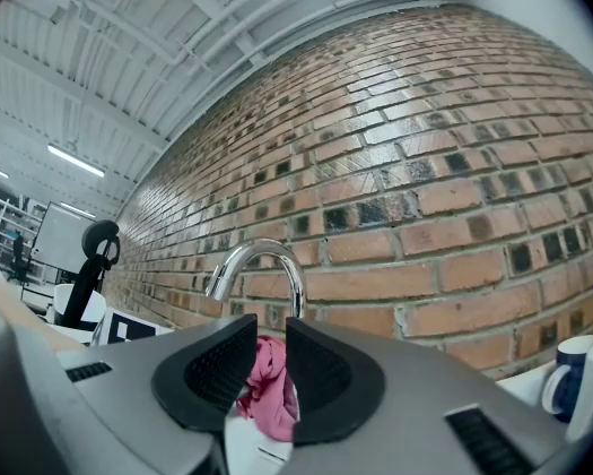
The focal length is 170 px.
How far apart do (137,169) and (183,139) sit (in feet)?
7.008

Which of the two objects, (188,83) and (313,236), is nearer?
(313,236)

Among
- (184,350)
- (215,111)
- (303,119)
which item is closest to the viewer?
(184,350)

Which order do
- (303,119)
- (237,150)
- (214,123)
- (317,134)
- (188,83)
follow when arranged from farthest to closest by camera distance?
(188,83)
(214,123)
(237,150)
(303,119)
(317,134)

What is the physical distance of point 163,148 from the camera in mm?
1788

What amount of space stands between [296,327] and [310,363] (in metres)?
0.023

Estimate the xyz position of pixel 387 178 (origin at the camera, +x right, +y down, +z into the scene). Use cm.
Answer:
(17.7, -11.1, 30.2)

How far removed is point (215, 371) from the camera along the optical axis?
65mm

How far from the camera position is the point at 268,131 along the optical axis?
0.540 m

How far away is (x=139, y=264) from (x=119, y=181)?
3.251 m

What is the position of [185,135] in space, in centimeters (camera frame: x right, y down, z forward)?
(-100.3, -95.9, 122.4)

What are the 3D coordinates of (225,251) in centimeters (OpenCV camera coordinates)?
(-19.8, 4.1, 44.8)

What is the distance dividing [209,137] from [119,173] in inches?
128.64

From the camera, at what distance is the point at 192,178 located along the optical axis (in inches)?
29.37

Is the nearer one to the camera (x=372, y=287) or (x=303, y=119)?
(x=372, y=287)

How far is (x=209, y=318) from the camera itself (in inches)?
15.75

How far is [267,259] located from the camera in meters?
0.375

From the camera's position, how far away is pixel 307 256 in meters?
0.334

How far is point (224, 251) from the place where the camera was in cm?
45.1

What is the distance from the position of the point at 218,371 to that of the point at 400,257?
0.924 ft

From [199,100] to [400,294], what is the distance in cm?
192.1

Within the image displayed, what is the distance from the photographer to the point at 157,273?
63.5 centimetres

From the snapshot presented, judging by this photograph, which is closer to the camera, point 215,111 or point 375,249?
point 375,249
